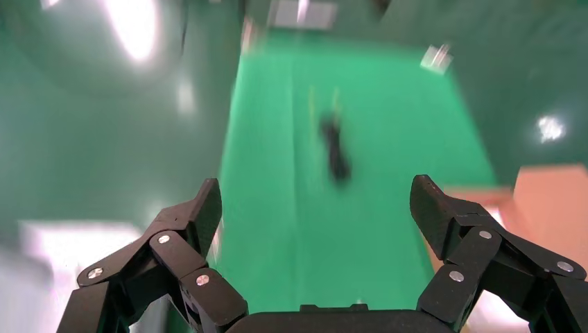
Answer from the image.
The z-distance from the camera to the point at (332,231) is 21.9 in.
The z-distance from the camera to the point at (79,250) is 19.8 in.
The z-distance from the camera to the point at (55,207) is 21.5 in.
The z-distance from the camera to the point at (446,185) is 25.2 in.
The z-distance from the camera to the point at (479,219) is 4.3 in.
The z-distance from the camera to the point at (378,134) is 27.9 in.
